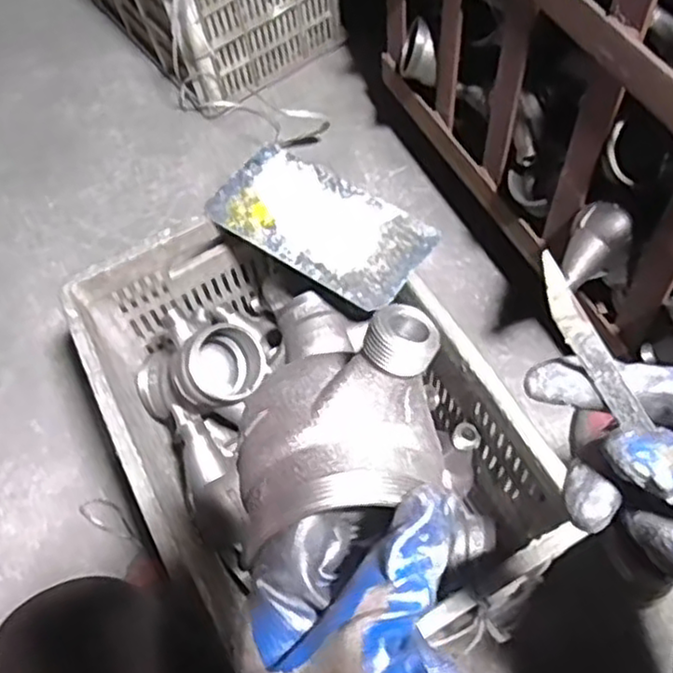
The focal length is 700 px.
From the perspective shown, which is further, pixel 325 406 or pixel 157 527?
pixel 157 527

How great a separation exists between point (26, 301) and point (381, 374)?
36.91 inches

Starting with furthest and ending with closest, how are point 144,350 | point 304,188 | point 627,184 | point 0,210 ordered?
point 0,210
point 144,350
point 304,188
point 627,184

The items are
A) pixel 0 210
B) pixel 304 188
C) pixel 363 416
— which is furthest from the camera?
pixel 0 210

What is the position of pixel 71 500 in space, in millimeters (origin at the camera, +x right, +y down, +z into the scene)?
(-335, 207, 885)

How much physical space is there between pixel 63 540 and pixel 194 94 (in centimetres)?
74.1

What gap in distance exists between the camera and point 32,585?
836mm

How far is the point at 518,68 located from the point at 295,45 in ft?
1.901

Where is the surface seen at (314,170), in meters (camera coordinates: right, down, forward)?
(-0.024, -0.183, 0.769)

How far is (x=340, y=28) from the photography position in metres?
1.239

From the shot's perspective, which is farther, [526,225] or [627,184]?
[526,225]

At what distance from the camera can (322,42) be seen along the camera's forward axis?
123.6 centimetres

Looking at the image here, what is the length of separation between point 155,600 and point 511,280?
72.2 cm

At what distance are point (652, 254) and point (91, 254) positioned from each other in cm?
79.8

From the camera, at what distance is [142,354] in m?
0.852

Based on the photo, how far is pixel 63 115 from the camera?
1243 millimetres

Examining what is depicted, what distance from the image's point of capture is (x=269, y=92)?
3.998 feet

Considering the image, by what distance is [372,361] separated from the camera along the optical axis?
0.250m

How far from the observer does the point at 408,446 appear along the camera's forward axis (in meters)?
0.263

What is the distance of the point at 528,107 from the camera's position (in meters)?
0.809

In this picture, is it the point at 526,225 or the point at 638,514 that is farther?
the point at 526,225

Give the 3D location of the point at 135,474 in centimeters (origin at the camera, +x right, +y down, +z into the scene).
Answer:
(-17.5, 12.1, 61.2)
